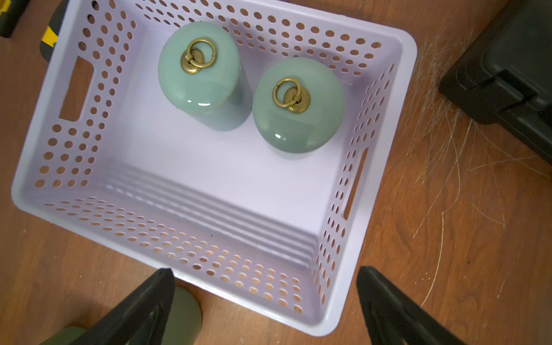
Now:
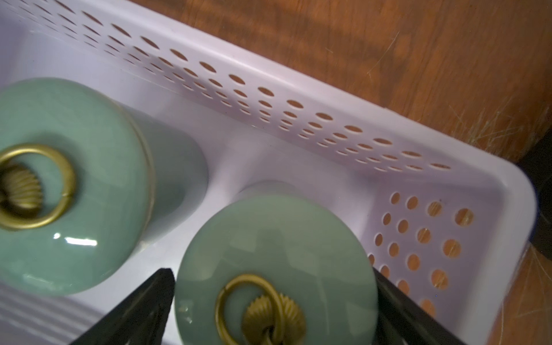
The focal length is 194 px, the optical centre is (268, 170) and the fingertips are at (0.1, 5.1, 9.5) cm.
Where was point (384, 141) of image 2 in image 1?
[346, 36]
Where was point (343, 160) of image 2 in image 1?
[335, 76]
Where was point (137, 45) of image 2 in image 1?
[222, 14]
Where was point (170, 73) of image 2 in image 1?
[233, 31]
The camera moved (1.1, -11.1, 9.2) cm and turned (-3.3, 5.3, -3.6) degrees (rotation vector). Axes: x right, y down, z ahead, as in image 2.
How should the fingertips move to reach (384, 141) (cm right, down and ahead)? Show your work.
Same point in image 1: (346, 36)
Lens distortion: small, but non-square pixels can throw off triangulation
Depth by eye ~ 9.2 cm
Right of the camera = (x - centre x) * depth / focal length = (384 - 268) * 9.2 / 194 = 5.5 cm
Down from the camera = (y - centre y) * depth / focal length = (141 - 170) * 9.2 / 194 = -1.4 cm
From the fingertips = (right, down, depth) - fingertips = (5.5, -1.4, 9.2) - (0.1, 5.1, 9.5) = (5.4, -6.5, -0.3) cm
Between the fingers? no
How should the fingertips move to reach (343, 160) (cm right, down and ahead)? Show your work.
Same point in image 1: (335, 76)
Lens distortion: small, but non-square pixels can throw off triangulation
Depth by eye ~ 14.5 cm
Right of the camera ~ 5.7 cm
Down from the camera ~ -0.6 cm
From the fingertips = (right, down, depth) - fingertips = (5.7, -0.6, 14.5) - (0.1, 5.1, 9.5) = (5.6, -5.7, 5.0) cm
Between the fingers? no
